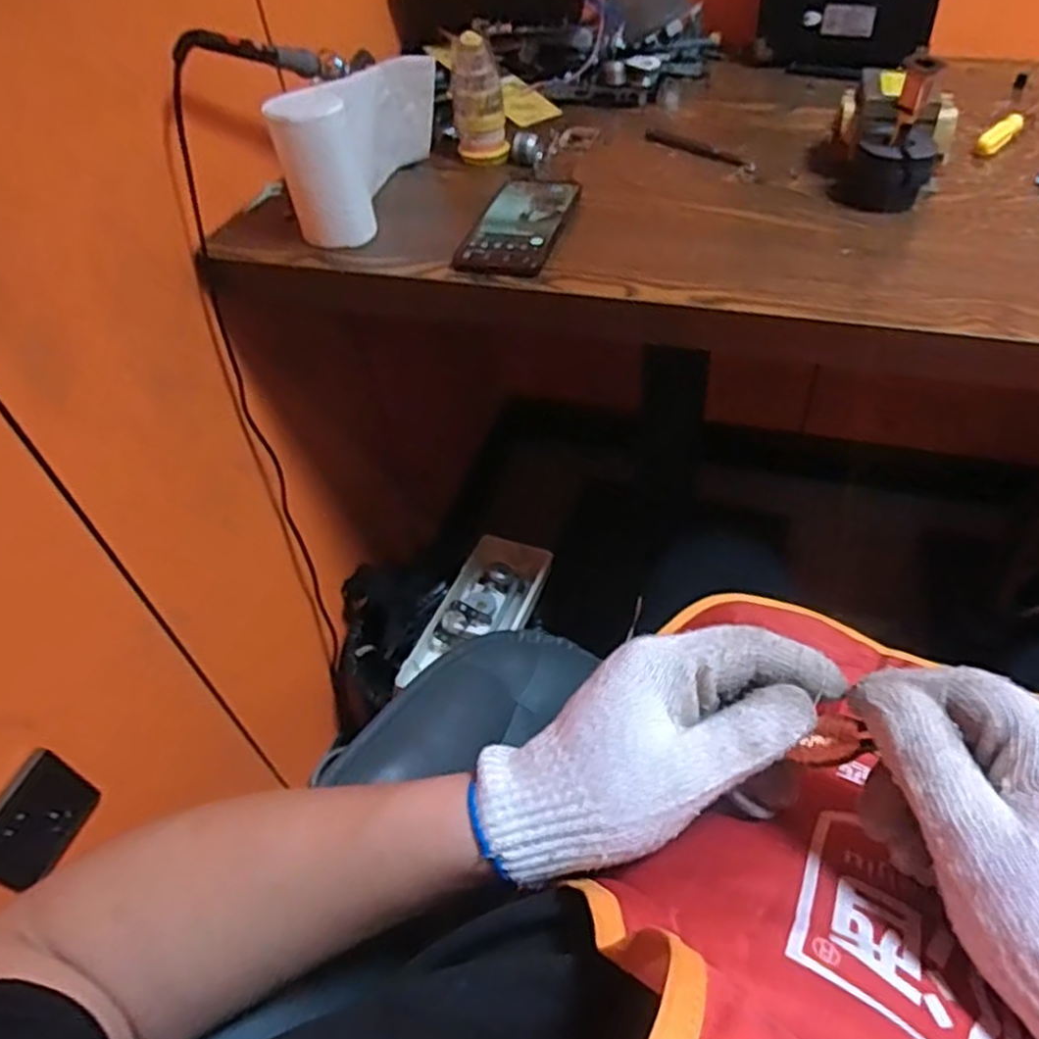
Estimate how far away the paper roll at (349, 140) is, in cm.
65.2
